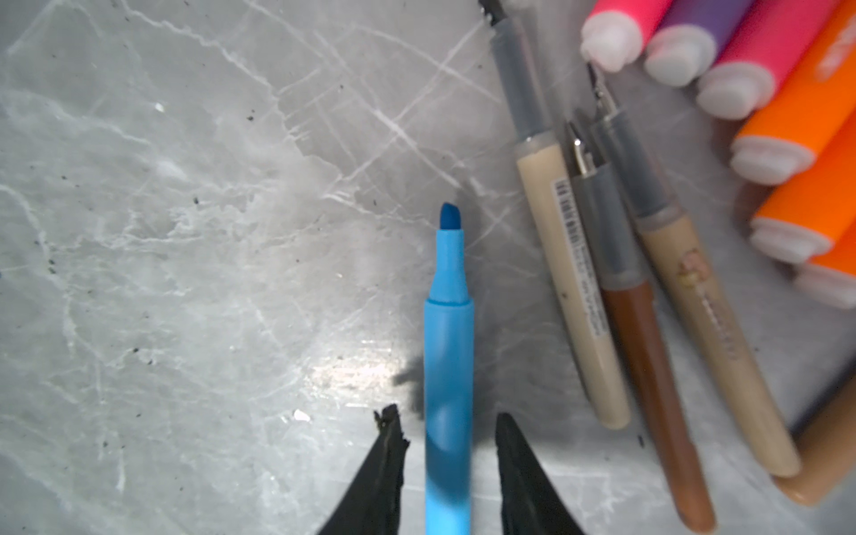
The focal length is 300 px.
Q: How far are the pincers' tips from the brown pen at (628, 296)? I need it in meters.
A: about 0.067 m
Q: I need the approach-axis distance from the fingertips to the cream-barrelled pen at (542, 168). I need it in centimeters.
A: about 2.0 cm
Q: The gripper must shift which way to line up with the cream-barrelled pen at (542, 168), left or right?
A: right
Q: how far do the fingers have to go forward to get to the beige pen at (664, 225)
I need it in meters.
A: about 0.013 m
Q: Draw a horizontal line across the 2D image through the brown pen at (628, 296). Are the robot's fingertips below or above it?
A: below
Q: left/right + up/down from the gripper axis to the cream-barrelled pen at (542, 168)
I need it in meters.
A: 0.026 m to the right and 0.072 m up
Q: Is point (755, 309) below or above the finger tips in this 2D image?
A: above
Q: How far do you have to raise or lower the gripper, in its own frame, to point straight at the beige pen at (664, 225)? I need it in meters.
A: 0.060 m up
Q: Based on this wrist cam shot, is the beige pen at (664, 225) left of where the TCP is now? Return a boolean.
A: false
